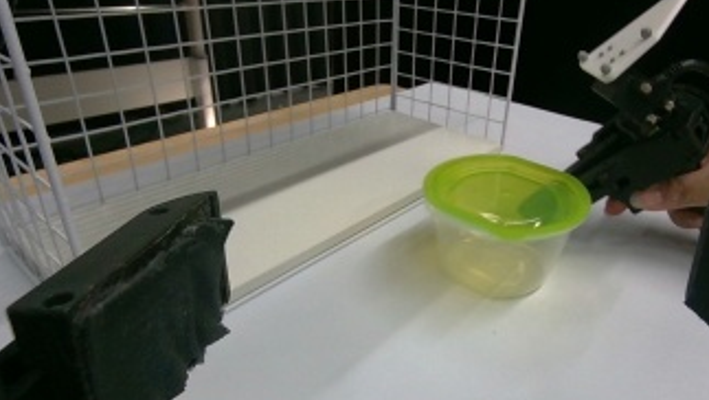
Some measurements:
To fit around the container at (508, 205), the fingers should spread 10 centimetres.
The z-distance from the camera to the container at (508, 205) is 35 centimetres.
